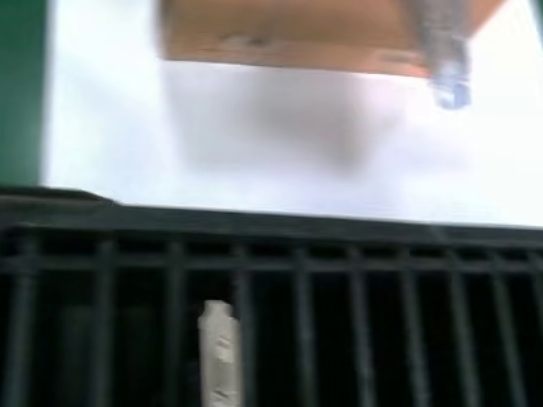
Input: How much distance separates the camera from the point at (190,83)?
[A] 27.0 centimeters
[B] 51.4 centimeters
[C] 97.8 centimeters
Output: B
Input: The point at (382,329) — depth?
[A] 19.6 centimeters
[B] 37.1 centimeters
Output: B
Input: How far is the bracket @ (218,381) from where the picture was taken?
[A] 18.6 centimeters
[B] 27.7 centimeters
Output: B
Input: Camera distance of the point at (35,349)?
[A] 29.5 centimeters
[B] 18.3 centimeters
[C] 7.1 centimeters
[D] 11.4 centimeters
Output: A
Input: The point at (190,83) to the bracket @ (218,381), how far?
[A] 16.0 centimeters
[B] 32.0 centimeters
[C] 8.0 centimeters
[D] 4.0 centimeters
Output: B
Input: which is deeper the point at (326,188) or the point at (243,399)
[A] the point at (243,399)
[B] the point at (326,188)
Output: B
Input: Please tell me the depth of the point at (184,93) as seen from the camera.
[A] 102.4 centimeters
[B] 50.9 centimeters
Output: B
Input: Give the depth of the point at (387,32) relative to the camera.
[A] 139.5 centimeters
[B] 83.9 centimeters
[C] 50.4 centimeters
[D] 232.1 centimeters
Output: C
